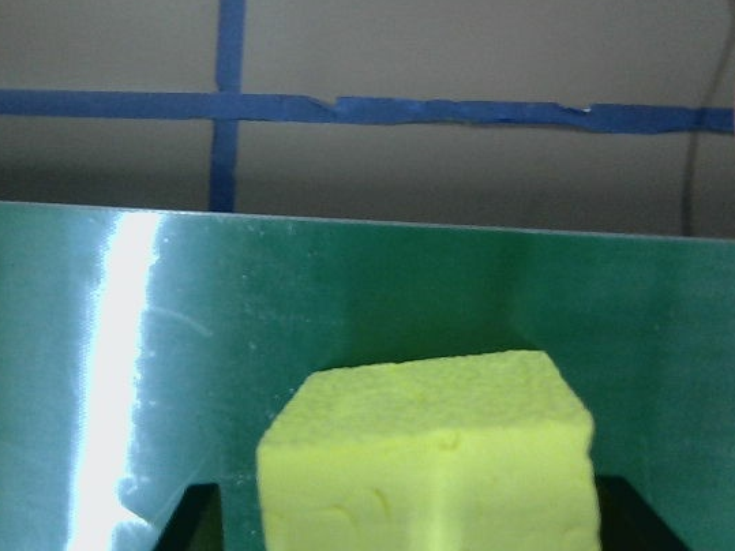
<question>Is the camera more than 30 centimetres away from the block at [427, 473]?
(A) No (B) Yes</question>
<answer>(A) No</answer>
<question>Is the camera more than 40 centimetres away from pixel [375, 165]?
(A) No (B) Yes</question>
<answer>(A) No</answer>
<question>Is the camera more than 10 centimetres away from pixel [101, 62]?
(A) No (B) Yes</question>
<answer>(B) Yes</answer>
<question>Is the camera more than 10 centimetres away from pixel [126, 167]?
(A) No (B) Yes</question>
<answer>(B) Yes</answer>
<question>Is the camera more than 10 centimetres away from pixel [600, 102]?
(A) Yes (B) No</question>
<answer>(A) Yes</answer>
